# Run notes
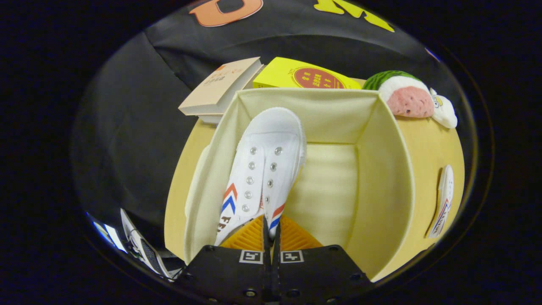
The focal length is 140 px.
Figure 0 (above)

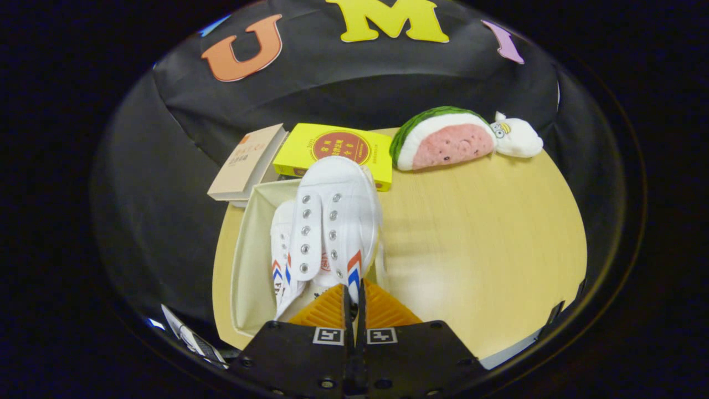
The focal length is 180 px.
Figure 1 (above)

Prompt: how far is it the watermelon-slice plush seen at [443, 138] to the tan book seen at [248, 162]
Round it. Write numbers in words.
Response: nineteen inches

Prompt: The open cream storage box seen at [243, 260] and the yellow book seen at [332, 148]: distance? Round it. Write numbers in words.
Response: thirteen inches

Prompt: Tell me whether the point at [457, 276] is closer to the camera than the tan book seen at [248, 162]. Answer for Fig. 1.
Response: yes

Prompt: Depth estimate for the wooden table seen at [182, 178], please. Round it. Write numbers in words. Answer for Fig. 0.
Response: twelve inches

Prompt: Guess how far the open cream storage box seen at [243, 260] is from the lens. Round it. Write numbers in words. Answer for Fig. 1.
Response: eight inches

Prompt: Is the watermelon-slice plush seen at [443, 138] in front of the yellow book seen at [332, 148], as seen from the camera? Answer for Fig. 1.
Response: yes

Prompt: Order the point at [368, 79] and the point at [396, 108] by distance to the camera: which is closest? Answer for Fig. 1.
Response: the point at [368, 79]

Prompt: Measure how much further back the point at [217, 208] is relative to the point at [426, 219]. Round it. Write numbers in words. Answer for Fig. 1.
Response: twelve inches

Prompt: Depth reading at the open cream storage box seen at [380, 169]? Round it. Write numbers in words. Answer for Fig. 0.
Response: five inches

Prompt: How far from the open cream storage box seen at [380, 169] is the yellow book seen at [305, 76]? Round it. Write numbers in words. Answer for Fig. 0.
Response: eleven inches

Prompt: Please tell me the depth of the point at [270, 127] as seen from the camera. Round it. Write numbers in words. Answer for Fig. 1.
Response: eighteen inches

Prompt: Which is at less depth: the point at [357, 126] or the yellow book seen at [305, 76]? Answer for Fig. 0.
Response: the point at [357, 126]

